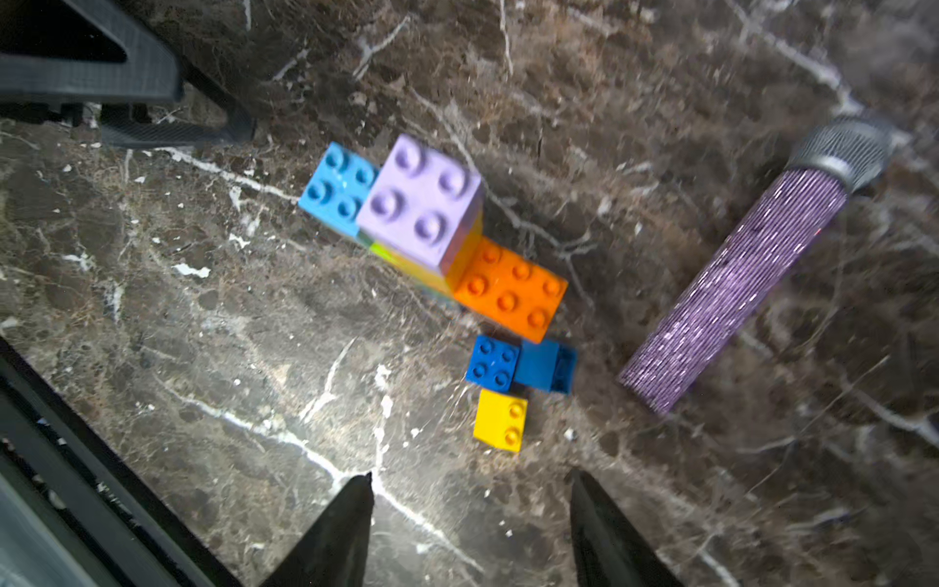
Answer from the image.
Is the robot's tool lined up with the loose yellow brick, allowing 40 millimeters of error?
No.
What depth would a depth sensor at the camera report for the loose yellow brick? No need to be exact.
Around 222 millimeters.
